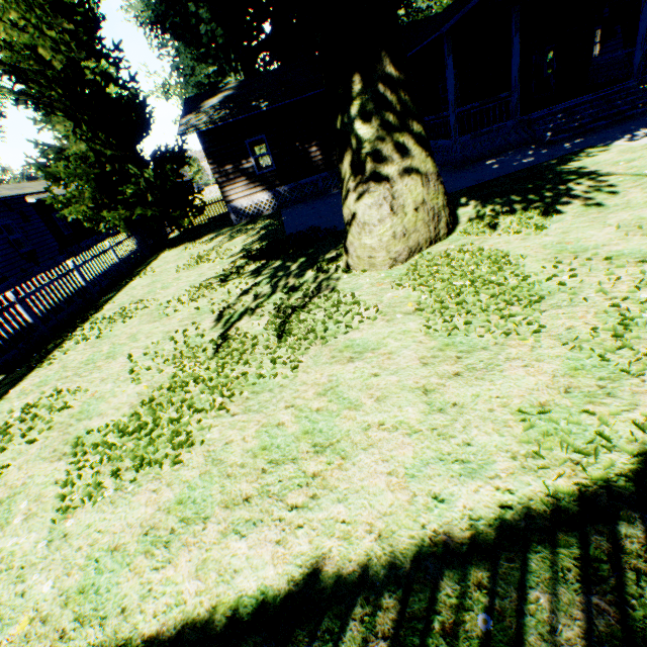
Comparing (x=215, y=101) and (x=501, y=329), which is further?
(x=215, y=101)

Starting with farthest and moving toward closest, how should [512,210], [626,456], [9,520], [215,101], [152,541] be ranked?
[215,101] > [512,210] > [9,520] > [152,541] > [626,456]

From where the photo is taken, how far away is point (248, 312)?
660 cm

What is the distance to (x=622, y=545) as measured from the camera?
6.17 feet

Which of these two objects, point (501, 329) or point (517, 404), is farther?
point (501, 329)

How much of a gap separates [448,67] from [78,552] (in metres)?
15.6

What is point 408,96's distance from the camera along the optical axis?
5.95m

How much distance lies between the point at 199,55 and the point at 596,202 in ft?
154

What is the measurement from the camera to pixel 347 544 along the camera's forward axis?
2367 millimetres

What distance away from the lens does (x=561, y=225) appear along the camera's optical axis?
588 centimetres

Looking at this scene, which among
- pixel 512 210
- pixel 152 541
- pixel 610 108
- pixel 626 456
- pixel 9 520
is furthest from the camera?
pixel 610 108

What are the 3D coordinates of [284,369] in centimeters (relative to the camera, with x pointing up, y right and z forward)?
(-64, -54, 450)

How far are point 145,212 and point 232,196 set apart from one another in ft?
14.2

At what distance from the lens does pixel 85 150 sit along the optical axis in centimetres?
1395

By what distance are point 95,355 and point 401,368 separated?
6678 mm

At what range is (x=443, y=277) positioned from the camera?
5410 mm

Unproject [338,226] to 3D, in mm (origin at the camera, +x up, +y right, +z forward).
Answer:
(3159, 480, 10586)

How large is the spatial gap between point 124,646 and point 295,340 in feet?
11.6

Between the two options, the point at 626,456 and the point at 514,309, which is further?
the point at 514,309

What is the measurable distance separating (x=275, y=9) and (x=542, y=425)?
42.6m

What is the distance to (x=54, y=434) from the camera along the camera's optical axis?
4781mm

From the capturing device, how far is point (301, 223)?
12680 millimetres

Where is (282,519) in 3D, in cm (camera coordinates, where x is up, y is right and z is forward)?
(-161, -34, 267)
